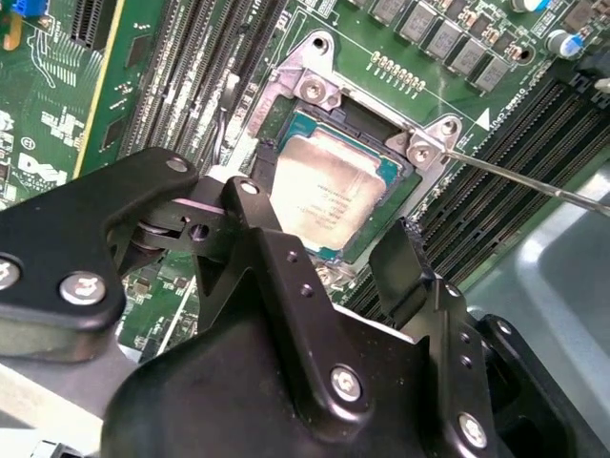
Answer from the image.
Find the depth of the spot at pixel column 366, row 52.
12.7 centimetres
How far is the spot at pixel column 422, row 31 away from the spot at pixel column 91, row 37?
10.4 centimetres
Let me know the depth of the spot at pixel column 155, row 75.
13.0 centimetres
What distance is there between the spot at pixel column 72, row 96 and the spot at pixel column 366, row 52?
10.7 centimetres
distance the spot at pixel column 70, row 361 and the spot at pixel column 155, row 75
10.3 centimetres
